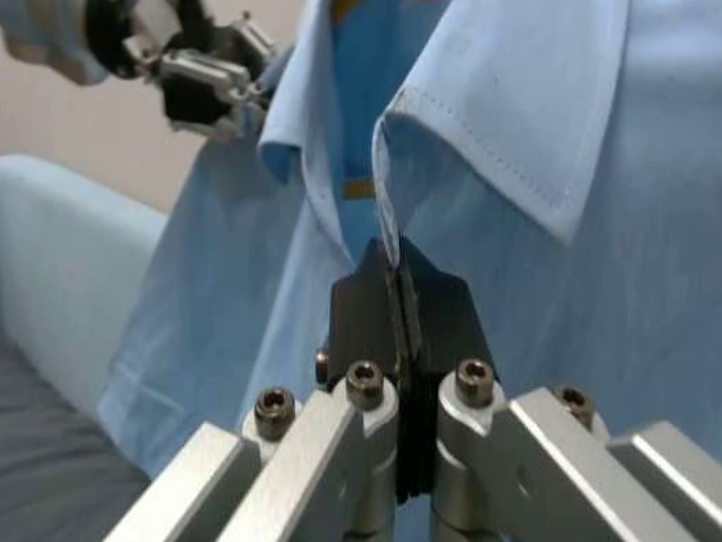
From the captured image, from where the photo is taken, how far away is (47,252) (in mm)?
1053

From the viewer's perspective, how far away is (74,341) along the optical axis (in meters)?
1.02

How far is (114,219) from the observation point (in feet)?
3.04

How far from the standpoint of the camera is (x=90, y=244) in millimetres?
969

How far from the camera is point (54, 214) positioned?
1029mm

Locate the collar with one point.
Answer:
(491, 115)
